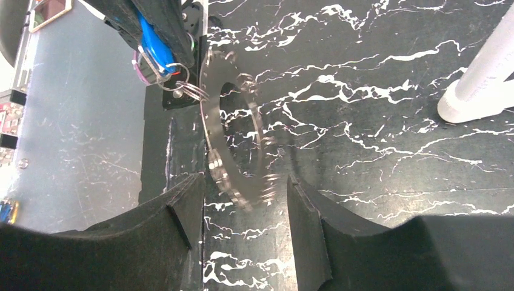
For alignment with the white pipe at [477, 97], is a left correction of the hand required? No
Let me know the depth of the white pipe at [477, 97]. The depth is 0.218m.
